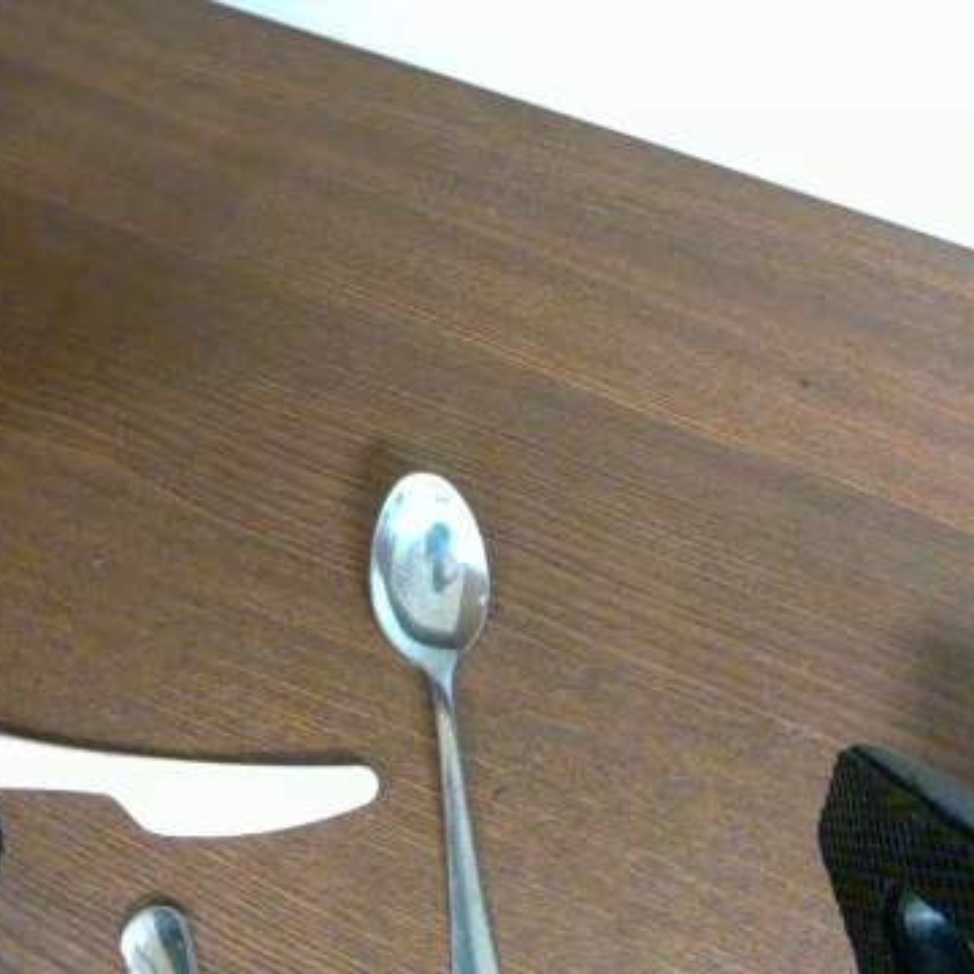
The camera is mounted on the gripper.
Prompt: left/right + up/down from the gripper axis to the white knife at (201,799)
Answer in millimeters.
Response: To center the white knife at (201,799) on the tool axis, the gripper moves 68 mm to the left and 137 mm down.

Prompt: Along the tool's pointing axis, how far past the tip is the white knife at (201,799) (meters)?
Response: It's 0.134 m.

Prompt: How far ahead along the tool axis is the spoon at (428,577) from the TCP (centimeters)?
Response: Roughly 18.2 cm ahead of the tips.

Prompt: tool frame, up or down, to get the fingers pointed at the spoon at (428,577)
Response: In the gripper frame, the vertical direction toward the spoon at (428,577) is down.

